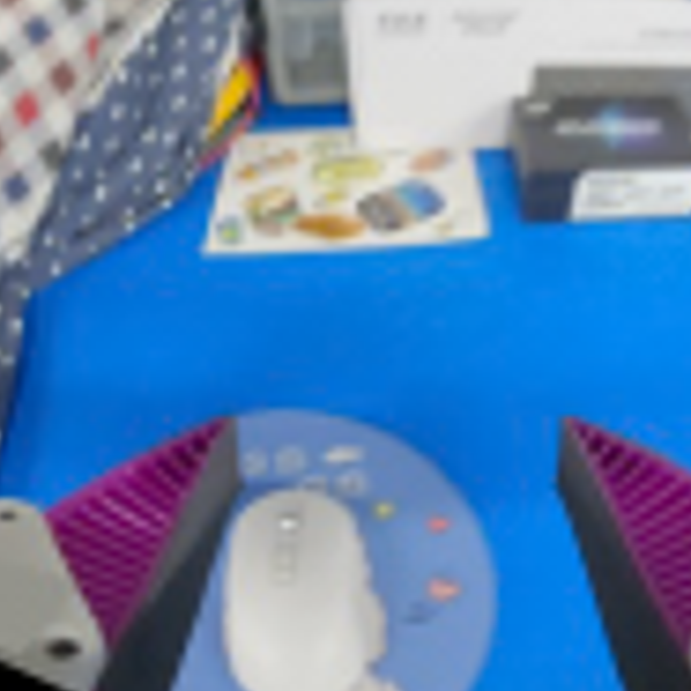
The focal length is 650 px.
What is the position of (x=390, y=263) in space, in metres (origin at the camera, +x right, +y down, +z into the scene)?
(0.031, -0.057, 0.452)

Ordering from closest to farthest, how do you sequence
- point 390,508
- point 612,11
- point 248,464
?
point 390,508 < point 248,464 < point 612,11

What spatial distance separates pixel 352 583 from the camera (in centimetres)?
30.7

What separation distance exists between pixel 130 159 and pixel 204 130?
74mm

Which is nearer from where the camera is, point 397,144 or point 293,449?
point 293,449

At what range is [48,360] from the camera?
425 millimetres

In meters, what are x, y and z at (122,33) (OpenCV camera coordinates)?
(-0.177, -0.229, 0.437)

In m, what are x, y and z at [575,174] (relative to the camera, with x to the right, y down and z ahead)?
(0.160, -0.114, 0.421)

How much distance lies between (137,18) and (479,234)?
1.022 ft

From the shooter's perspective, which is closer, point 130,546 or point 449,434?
point 130,546

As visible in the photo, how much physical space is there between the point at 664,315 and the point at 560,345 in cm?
7.8

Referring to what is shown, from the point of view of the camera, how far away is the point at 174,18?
0.45m

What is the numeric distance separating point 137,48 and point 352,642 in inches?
16.31

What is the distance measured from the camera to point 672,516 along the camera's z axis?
11.2cm

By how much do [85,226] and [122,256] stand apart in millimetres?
39

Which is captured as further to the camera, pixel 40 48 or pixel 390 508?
pixel 40 48

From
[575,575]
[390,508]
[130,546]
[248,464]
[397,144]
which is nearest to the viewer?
[130,546]

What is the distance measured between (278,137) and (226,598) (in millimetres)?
399

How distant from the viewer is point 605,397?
368mm

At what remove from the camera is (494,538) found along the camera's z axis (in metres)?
0.33

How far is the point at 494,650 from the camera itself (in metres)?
0.29

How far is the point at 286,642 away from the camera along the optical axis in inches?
11.48

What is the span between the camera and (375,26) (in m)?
0.43
